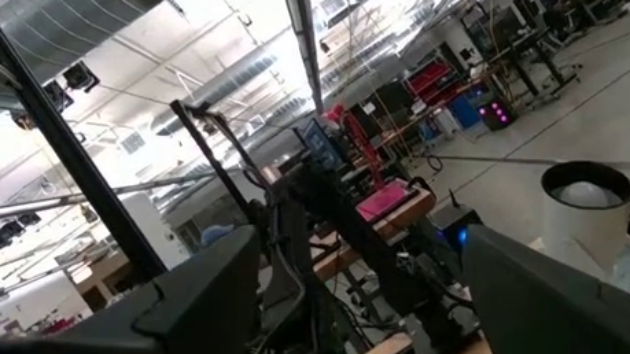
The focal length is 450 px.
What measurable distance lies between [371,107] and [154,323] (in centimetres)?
567.2

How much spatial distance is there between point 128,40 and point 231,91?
5.232 feet

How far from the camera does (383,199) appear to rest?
2.324 m

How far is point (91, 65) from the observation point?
371.8cm

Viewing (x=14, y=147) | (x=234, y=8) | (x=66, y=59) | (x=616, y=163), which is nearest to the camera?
(x=66, y=59)

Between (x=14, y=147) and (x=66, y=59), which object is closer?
(x=66, y=59)

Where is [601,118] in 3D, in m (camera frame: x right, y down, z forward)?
(2.648, -0.540, 4.021)

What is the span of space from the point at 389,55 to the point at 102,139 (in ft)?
11.217

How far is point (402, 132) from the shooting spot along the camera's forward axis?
18.509 ft

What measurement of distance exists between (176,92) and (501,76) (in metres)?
3.901

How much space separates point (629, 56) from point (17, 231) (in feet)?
22.706

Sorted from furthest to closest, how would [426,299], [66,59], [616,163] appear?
[616,163], [66,59], [426,299]

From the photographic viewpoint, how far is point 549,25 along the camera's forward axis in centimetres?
520.2

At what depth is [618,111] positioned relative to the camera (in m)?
3.882

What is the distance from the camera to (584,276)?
0.076 metres

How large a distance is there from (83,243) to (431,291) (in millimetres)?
5320

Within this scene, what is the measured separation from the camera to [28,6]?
2325mm

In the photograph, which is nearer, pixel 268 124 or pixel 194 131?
pixel 194 131

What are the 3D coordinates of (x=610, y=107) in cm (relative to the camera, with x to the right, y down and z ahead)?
(279.9, -65.8, 412.6)

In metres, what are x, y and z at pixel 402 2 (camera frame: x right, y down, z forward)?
(1.046, -2.087, 5.235)

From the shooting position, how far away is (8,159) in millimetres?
3793

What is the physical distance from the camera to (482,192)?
4.211 metres

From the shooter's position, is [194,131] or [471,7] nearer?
[194,131]
